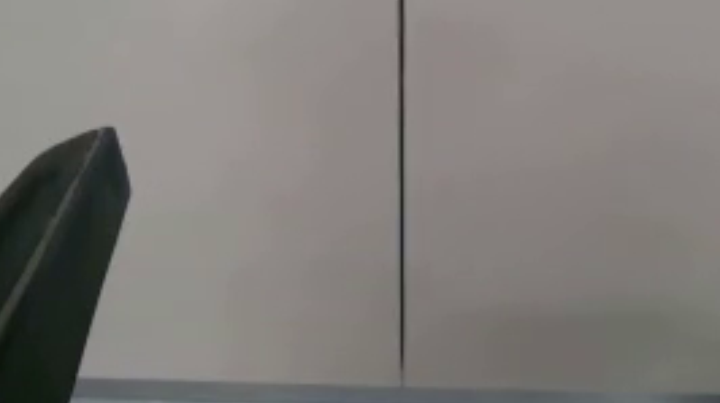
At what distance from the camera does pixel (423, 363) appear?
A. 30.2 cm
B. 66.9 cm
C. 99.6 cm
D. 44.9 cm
B
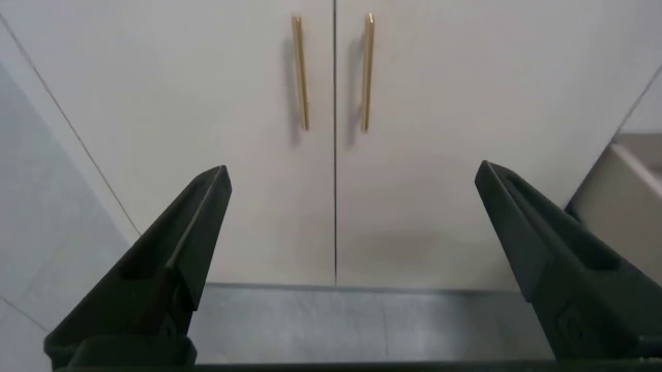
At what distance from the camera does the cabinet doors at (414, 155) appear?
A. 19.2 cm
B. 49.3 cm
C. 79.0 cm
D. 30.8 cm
B
